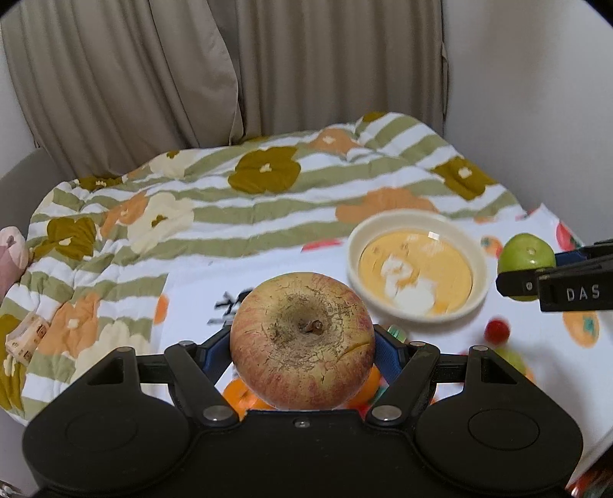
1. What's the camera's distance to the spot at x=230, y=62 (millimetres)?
875 millimetres.
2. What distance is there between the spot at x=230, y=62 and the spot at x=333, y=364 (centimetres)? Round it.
Roughly 117 centimetres in a straight line.
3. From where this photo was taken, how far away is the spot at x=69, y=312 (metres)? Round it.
Estimated at 0.63 metres.
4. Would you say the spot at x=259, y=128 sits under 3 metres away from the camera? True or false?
True
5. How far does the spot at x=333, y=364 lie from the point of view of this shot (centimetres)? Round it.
11 centimetres.
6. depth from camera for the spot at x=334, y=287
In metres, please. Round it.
I'd say 0.13 metres.
